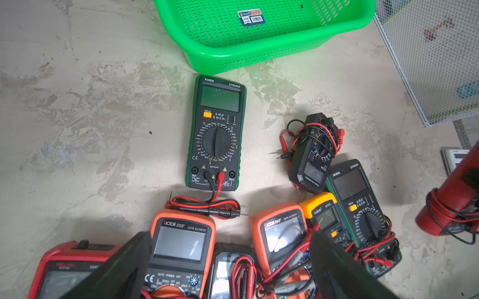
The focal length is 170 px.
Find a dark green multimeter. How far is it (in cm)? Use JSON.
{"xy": [216, 134], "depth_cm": 25.2}
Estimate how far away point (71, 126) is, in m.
0.229
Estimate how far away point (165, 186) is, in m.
0.244
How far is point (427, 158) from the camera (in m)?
0.388
